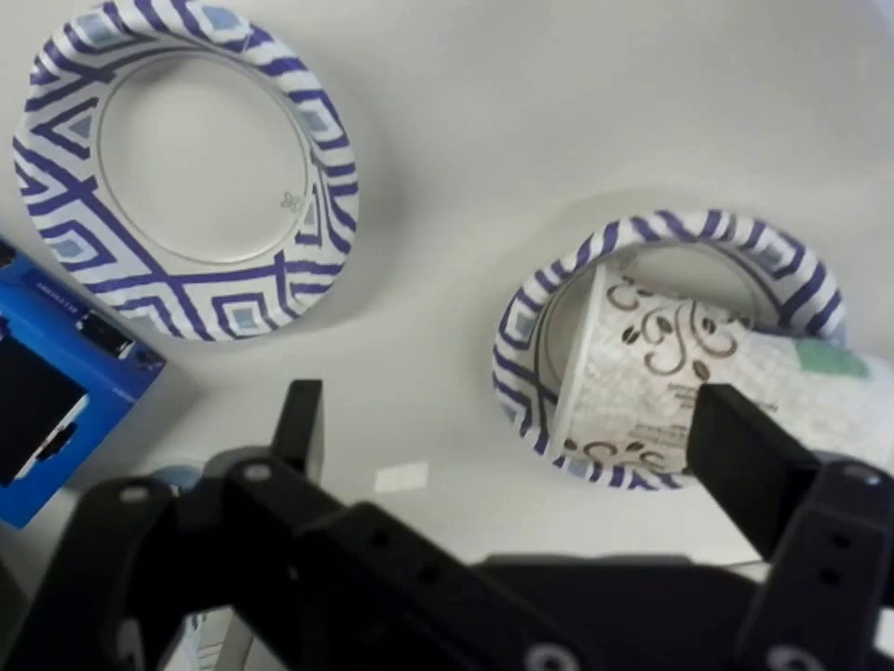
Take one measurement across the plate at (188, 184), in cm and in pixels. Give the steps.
Physical size ≈ 14.6 cm
Edges: (20, 124), (358, 214)
Apparent size = sqrt((358 - 20)^2 + (214 - 124)^2) = 350 px
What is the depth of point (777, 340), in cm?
25.7
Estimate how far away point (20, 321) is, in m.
0.33
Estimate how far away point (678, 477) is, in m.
0.33
